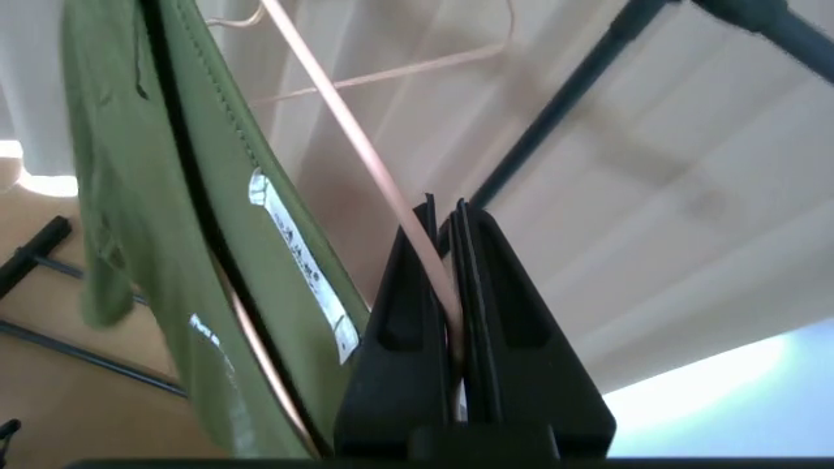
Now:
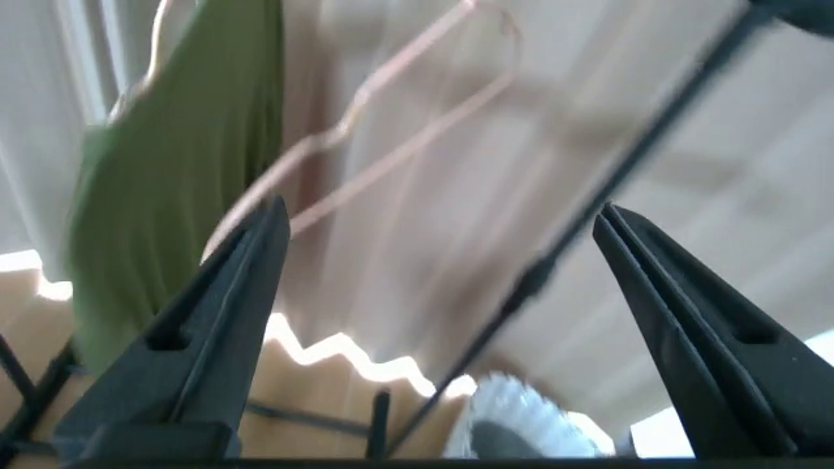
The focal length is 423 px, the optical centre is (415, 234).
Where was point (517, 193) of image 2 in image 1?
[480, 153]
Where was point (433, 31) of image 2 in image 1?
out of view
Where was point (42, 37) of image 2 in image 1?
out of view
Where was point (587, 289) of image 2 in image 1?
[541, 265]
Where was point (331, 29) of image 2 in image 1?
out of view
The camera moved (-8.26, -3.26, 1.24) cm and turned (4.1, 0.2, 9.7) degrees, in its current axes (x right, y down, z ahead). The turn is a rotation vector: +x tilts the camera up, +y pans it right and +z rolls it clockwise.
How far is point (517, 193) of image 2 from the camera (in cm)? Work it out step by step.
In image 1: (480, 153)
Lens distortion: small
Corrected for the turn = (480, 153) rotated by (-4.1, -0.2, -9.7) degrees = (466, 174)
Parallax in x = 466 − 517 = -51 px
Pixels from centre = 466 − 415 = 51 px
Depth = (focal length × move right − pixels from centre × move ahead) / parallax = (423 × (-8.26) − 51 × 1.24) / (-51) = (-3493.98 − 63.24) / (-51) = -3557.22 / (-51) = 69.7 cm
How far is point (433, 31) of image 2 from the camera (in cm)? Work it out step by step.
In image 1: out of view, so can't triangulate
Depth by eye ≈ 50.4 cm
